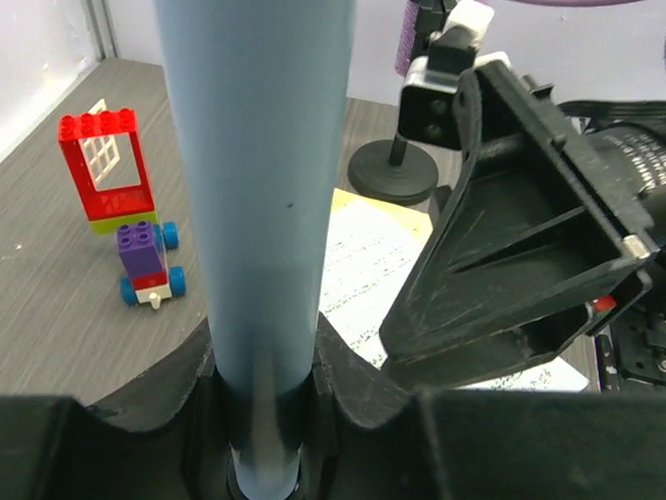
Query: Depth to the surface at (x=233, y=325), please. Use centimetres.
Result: Depth: 8.2 centimetres.
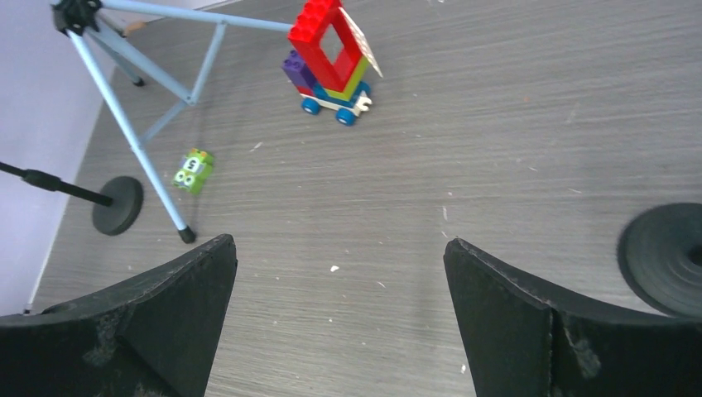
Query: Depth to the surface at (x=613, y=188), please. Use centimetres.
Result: Depth: 37.2 centimetres.
